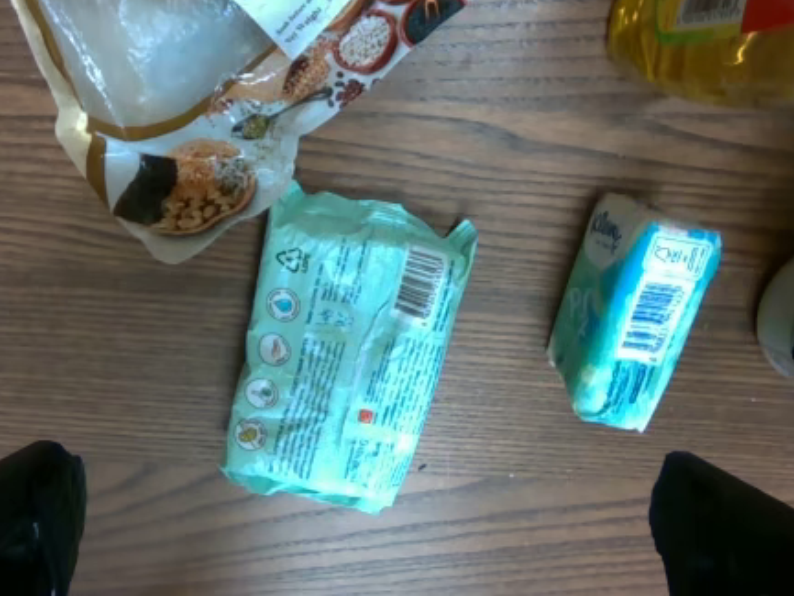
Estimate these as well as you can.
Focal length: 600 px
Prompt: What lateral correction lines the TCP up with the mint-green pack @ <349, 367> (centimetres)? Count right as positive.
Response: -0.5

Prompt: What lateral correction lines the TCP up with the small blue tissue pack @ <635, 310> (centimetres)? Positive means right.
Response: +9.0

Prompt: Tell me the distance from the viewpoint to the mint-green pack @ <349, 367>. Report lengths in centimetres.
Response: 22.9

Prompt: find the forward offset of the small blue tissue pack @ <635, 310> from the fingertips along the tool axis
Report lengths in centimetres.
Response: 9.8

